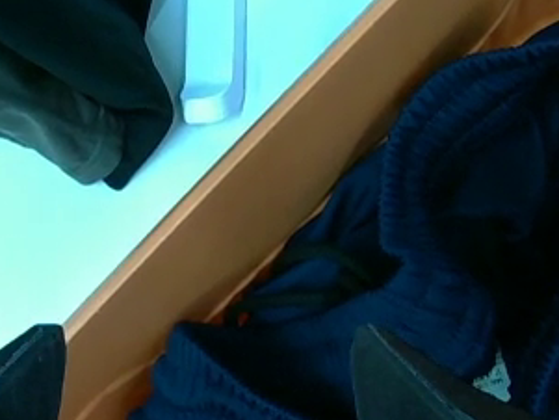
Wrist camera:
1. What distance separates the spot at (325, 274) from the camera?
320mm
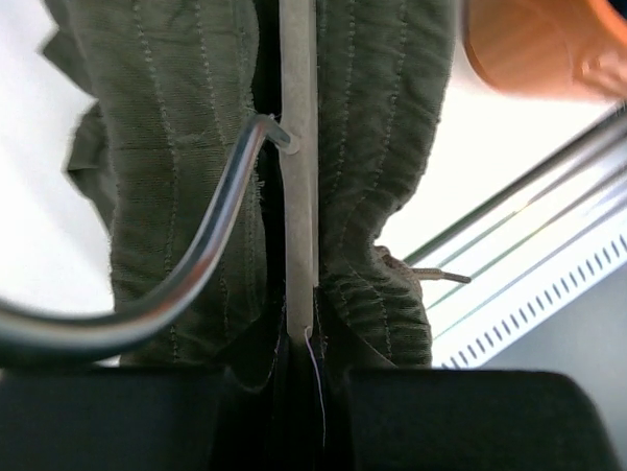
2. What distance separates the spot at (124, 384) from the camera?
32mm
